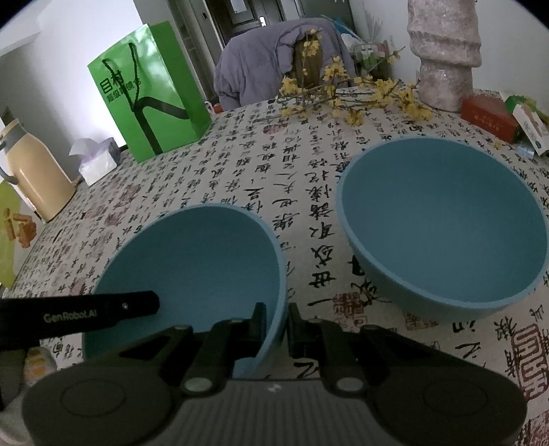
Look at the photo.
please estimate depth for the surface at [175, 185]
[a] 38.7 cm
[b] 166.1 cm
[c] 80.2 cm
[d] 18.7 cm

a

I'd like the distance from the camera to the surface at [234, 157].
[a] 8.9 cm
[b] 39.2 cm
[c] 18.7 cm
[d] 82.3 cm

b

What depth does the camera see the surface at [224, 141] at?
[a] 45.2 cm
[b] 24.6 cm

a

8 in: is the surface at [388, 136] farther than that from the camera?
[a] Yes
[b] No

a

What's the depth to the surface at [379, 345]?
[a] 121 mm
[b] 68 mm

b

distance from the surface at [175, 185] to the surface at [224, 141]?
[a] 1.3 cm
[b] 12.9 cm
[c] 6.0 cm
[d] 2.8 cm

b

